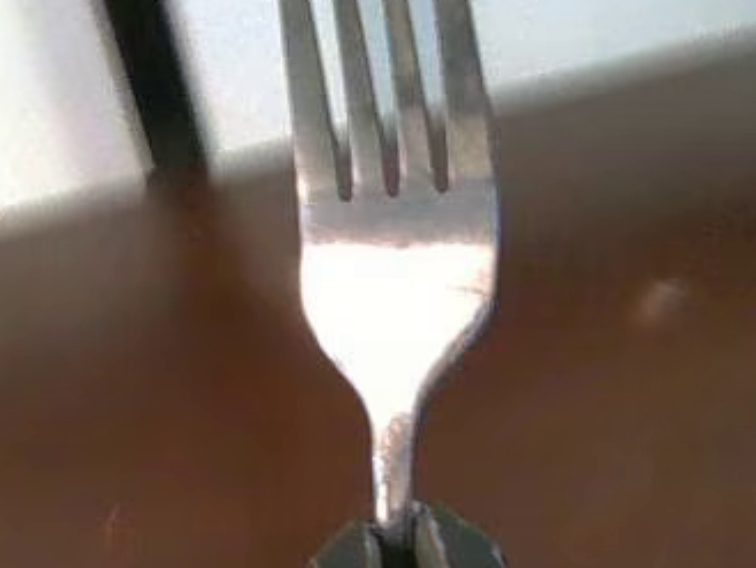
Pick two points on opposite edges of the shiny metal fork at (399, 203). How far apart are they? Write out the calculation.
Real size ≈ 2.6 cm
Endpoints: (299, 212), (494, 196)
Apparent size = √((494 − 299)² + (212 − 196)²) = 196 px
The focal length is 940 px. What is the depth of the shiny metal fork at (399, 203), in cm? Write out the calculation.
Distance from the camera = focal length × real size ÷ apparent size = 940 × 2.6 ÷ 196 = 12.5 cm
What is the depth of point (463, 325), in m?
0.116
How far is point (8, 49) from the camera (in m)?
0.729
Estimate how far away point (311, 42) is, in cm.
12.8
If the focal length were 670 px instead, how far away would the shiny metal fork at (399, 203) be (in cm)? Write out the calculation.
Distance from the camera = focal length × real size ÷ apparent size = 670 × 2.6 ÷ 196 = 8.9 cm
